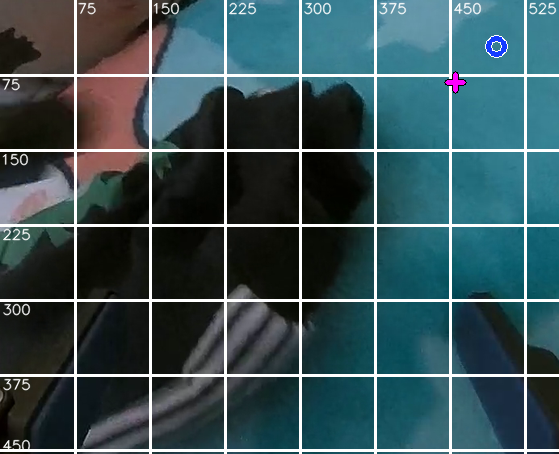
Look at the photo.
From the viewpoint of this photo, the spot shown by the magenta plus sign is 0.172 m away.
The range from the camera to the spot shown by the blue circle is 0.170 m.
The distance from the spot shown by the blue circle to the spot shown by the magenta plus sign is 0.024 m.
